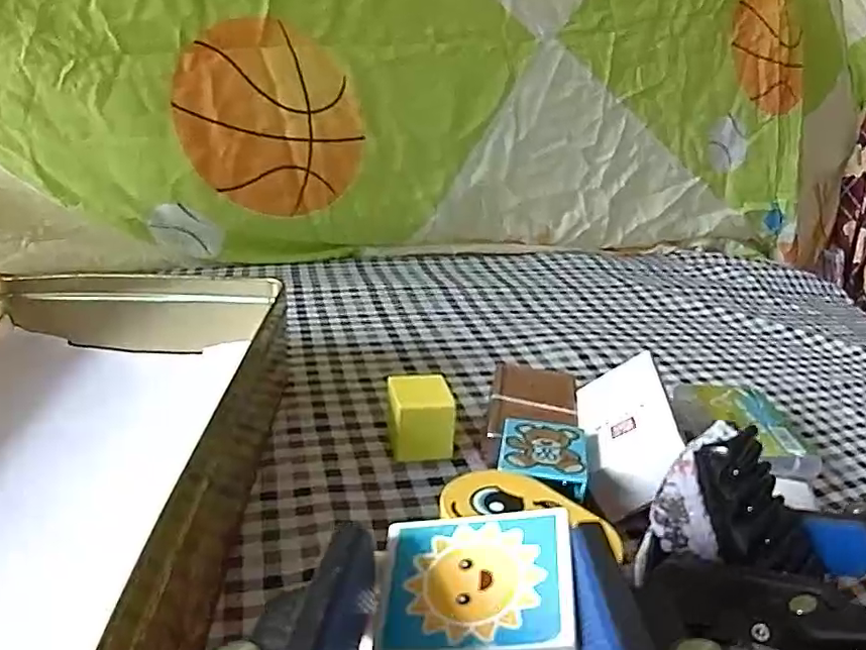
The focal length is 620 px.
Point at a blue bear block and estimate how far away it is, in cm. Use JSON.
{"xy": [549, 451], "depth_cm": 22.4}
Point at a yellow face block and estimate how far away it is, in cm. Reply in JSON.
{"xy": [421, 410], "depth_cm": 25.5}
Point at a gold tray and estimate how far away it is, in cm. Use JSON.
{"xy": [174, 598], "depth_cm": 13.8}
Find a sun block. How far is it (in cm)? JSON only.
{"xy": [476, 598], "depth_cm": 11.0}
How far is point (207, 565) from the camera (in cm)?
17.1
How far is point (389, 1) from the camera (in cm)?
42.0
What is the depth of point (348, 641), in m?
0.093
